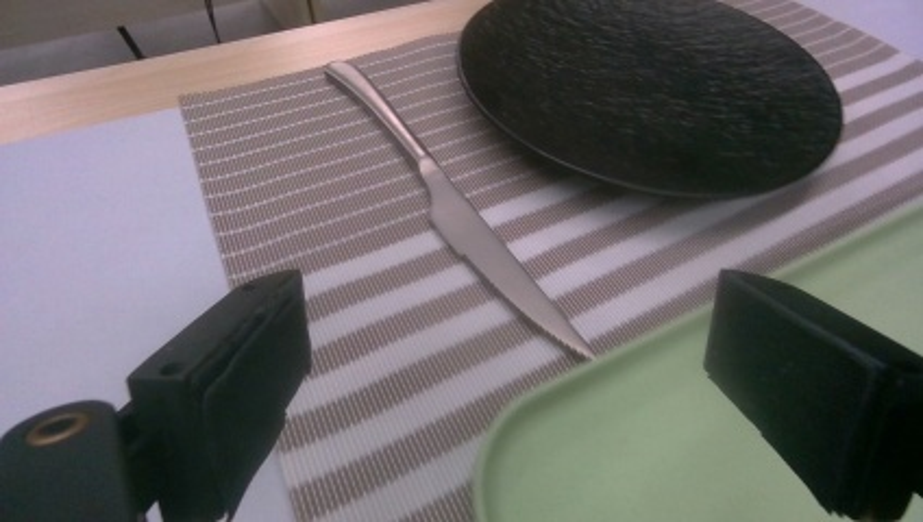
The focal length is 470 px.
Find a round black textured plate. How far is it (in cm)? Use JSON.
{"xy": [662, 92], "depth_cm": 26.9}
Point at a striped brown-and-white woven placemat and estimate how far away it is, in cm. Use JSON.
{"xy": [427, 353], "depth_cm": 17.9}
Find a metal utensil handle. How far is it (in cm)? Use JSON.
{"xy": [340, 70], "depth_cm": 27.9}
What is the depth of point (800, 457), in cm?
7.4
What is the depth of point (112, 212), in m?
0.21
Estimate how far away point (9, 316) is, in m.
0.18
